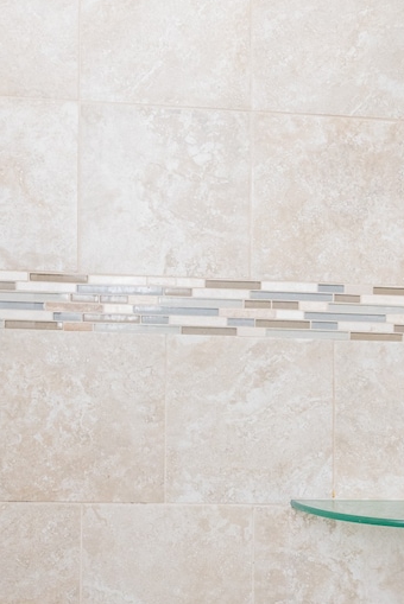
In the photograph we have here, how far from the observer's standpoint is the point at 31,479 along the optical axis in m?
1.44

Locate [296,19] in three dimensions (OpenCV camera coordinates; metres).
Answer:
(0.19, -0.56, 1.54)

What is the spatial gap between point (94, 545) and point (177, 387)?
34cm

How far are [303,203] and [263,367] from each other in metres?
0.34

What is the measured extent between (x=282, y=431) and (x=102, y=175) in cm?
61

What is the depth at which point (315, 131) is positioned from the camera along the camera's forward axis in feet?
5.00

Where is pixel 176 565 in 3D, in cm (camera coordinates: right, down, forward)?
(-5, 51, 142)

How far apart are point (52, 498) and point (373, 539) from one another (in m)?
0.64

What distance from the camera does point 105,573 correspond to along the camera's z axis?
1.41 m

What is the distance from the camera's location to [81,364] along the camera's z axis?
146 cm

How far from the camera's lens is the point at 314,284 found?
1.50 metres

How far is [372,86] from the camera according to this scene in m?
1.54

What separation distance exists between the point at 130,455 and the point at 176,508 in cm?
14

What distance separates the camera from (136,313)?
58.2 inches

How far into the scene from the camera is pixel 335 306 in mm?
1496

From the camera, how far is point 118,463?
1442 millimetres

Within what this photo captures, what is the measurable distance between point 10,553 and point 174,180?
789 mm

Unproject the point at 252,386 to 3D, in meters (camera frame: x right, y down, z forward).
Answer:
(0.10, 0.17, 1.47)
